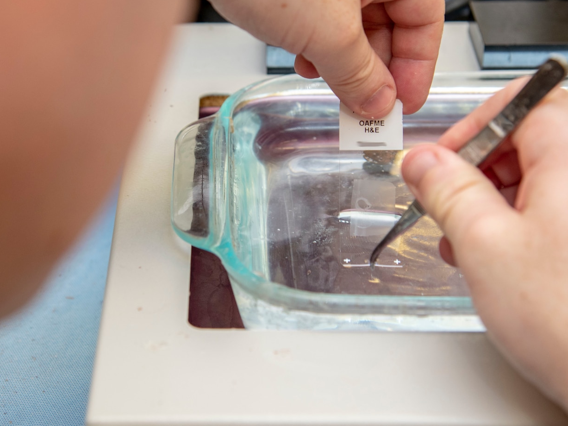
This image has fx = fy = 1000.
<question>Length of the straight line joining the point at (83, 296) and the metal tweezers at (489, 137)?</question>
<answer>About 9.9 inches</answer>
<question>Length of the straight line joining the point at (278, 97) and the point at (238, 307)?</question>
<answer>About 5.7 inches</answer>
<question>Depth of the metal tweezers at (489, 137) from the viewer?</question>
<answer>About 14.6 inches</answer>
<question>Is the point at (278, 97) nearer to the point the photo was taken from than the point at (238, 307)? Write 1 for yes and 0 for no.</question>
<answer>0</answer>
